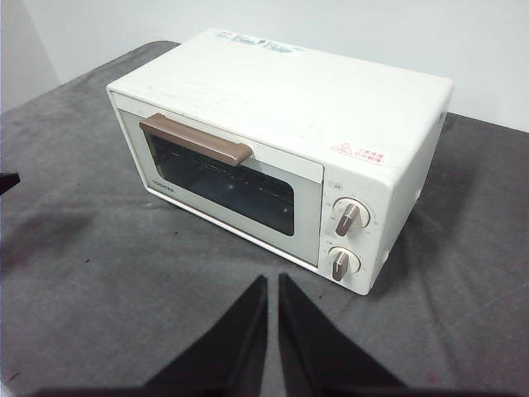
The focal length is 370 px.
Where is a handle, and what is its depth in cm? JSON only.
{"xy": [232, 153], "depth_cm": 37.5}
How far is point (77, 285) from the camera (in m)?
0.49
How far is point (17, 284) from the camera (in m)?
0.50
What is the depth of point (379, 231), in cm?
35.3
